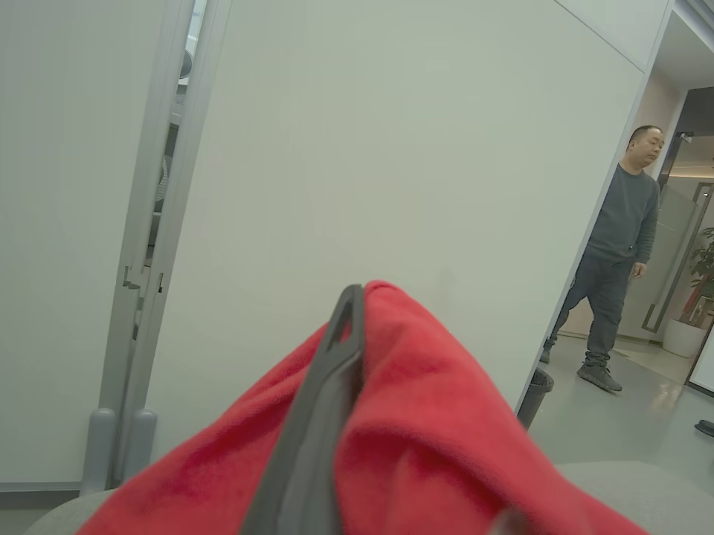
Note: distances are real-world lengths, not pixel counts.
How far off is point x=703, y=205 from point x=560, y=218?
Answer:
3.62 meters
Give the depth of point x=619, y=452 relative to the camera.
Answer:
1.66 meters
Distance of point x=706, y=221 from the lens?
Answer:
3.27 meters
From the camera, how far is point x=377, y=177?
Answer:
0.72 meters
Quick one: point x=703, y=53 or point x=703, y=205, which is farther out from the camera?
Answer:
point x=703, y=205
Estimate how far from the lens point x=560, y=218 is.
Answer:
0.94 meters
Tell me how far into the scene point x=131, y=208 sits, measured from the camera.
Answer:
0.57 meters
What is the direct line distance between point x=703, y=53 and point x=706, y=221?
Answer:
1.46 meters
